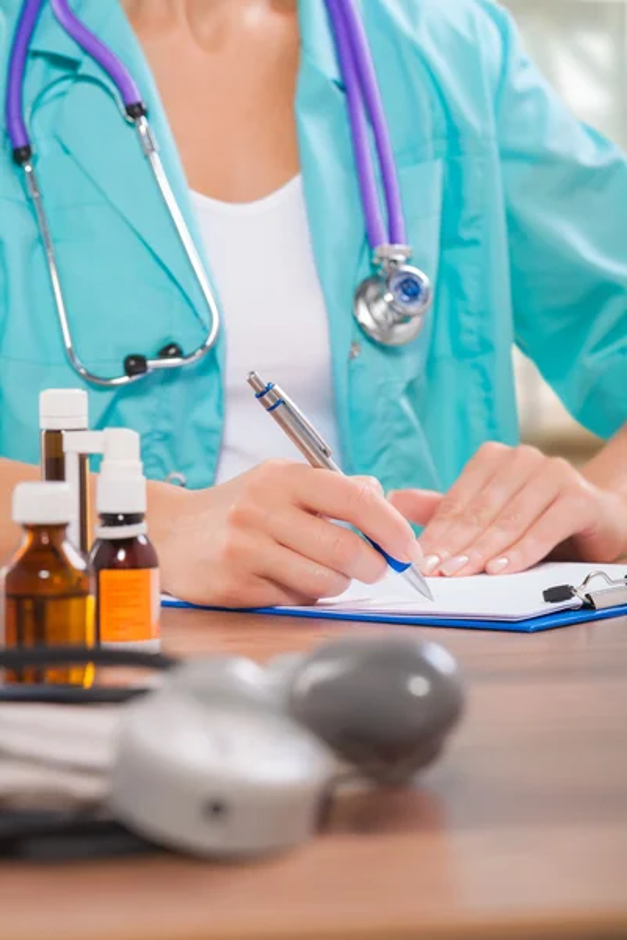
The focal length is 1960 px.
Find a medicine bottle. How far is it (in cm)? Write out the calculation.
Location: (124, 550)
Endpoints: (118, 428), (129, 647)
Apparent span = √((129 - 118)² + (647 - 428)²) = 219 px
Actual span ≈ 8.8 cm
Distance from the camera = focal length · actual span / apparent span = 1960 · 8.8 / 219 = 78.8 cm
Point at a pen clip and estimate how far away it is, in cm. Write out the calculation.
Location: (304, 422)
Endpoints: (275, 386), (329, 456)
Apparent span = √((329 - 275)² + (456 - 386)²) = 88 px
Actual span ≈ 4.2 cm
Distance from the camera = focal length · actual span / apparent span = 1960 · 4.2 / 88 = 93.5 cm
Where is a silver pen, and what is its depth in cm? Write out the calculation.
Location: (320, 458)
Endpoints: (253, 373), (430, 599)
Apparent span = √((430 - 253)² + (599 - 373)²) = 287 px
Actual span ≈ 13.4 cm
Distance from the camera = focal length · actual span / apparent span = 1960 · 13.4 / 287 = 91.5 cm
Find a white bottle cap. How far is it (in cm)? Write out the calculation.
Location: (121, 475)
Endpoints: (121, 428), (121, 513)
Apparent span = 513 - 428 = 85 px
Actual span ≈ 3.4 cm
Distance from the camera = focal length · actual span / apparent span = 1960 · 3.4 / 85 = 78.4 cm
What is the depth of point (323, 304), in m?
1.35
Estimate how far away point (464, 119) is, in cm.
140.8
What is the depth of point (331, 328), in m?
1.33
